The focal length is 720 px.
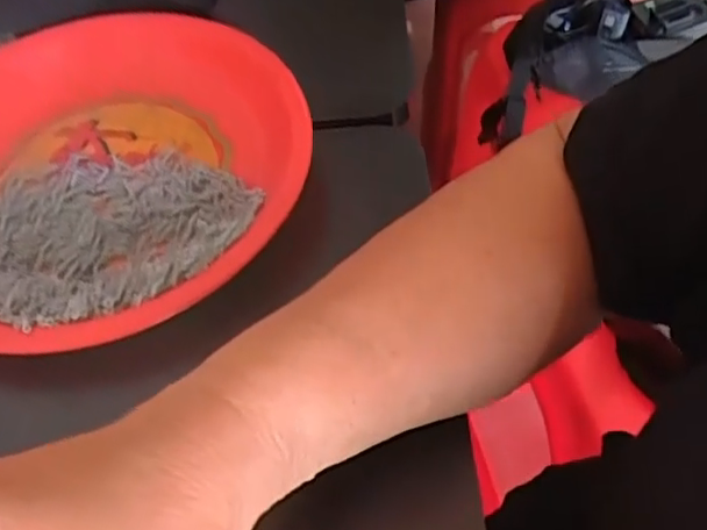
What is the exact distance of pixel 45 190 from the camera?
397mm

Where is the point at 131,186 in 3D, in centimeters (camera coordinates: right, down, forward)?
(-11.8, -4.2, 38.9)

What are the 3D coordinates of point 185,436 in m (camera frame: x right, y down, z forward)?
(-0.043, 0.044, 0.188)

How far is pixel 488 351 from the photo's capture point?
27.1 centimetres

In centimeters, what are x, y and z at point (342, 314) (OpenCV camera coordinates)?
(-0.4, 1.6, 24.1)

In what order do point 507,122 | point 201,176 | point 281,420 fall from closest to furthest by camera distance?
point 281,420
point 201,176
point 507,122

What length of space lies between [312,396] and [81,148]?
264mm

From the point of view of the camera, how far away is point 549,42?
860mm

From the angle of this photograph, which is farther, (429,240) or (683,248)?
(429,240)

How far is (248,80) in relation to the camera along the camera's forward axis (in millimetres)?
410

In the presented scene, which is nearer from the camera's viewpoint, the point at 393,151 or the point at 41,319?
the point at 41,319

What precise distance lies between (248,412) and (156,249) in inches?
7.45

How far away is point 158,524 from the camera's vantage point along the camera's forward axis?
0.167m

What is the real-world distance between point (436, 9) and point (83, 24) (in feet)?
2.660

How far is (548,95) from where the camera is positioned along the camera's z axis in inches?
32.99

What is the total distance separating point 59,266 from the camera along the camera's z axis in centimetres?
36.2

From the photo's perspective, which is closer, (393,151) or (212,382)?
(212,382)

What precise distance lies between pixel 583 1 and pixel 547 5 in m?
0.043

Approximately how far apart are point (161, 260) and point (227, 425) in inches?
7.00

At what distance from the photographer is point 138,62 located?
43.0cm

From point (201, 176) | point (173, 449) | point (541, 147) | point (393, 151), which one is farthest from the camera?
point (393, 151)

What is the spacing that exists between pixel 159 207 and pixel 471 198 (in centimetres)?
16.5

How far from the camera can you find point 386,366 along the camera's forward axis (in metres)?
0.236
